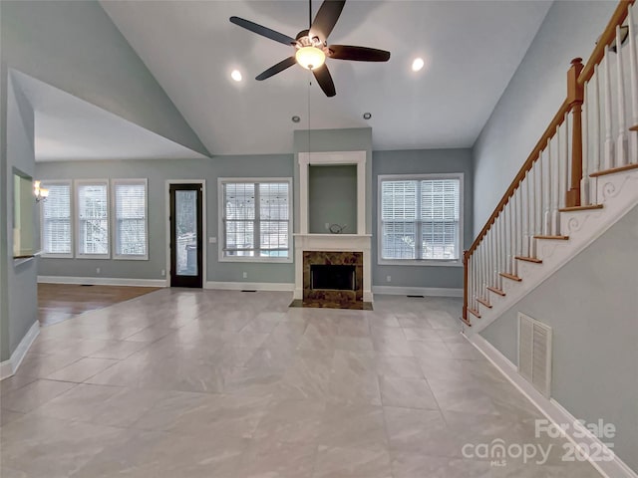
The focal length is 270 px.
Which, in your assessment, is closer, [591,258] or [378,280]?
[591,258]

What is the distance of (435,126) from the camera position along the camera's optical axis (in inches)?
199

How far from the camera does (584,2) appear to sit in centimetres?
268

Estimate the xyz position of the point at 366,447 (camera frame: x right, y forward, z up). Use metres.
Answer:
(0.30, 1.67, -1.31)

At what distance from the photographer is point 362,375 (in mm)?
2512

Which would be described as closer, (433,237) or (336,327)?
(336,327)

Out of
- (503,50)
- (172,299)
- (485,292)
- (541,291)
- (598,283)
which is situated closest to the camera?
(598,283)

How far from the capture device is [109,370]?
2582 mm

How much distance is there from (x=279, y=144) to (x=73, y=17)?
3.36m

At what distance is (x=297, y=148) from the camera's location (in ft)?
17.2

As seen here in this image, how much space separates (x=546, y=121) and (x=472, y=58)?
1.42 meters

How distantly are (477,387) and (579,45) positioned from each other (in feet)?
11.8

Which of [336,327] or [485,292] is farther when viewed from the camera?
[336,327]

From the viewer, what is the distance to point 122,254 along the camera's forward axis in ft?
21.0

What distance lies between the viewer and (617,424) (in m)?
1.46

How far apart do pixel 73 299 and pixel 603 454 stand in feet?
23.8

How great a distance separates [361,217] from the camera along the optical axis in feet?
16.5

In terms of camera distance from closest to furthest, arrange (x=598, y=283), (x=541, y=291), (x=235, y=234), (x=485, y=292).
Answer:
(x=598, y=283)
(x=541, y=291)
(x=485, y=292)
(x=235, y=234)

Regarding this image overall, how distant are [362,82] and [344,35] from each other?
768 mm

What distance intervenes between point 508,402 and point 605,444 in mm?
613

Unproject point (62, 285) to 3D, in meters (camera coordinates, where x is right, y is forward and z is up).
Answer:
(-6.01, 6.21, -1.09)

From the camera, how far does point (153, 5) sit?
3494 millimetres

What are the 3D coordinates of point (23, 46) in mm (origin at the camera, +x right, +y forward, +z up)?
(-3010, 2703, 1964)
